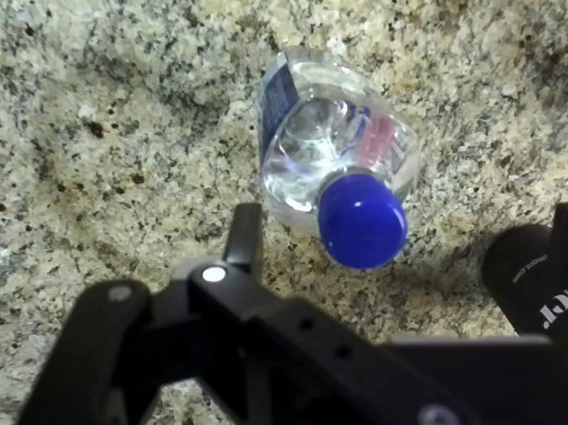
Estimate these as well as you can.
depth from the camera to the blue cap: 181 millimetres.
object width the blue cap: 30 millimetres.
